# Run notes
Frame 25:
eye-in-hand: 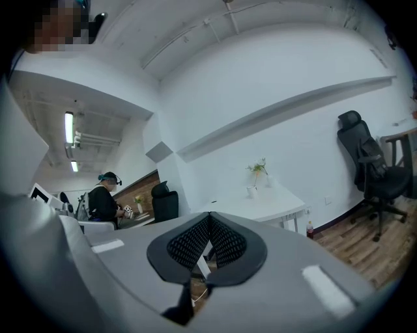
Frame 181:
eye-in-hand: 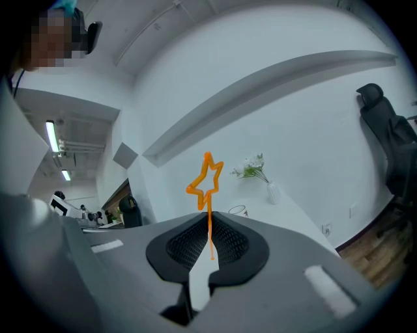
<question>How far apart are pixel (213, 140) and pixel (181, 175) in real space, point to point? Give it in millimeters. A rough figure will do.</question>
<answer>405 mm</answer>
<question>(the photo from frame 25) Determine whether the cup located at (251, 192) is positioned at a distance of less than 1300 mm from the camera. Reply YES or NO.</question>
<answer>YES</answer>
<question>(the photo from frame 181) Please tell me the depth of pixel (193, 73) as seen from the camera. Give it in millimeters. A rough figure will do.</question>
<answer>594 mm</answer>
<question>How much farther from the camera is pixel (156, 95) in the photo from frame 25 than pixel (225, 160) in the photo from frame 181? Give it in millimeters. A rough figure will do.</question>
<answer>730 mm</answer>
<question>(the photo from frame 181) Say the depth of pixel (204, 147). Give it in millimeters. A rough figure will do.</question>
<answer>739 mm</answer>
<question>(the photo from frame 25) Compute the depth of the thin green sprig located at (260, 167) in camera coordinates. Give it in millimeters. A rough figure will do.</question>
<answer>865 mm</answer>
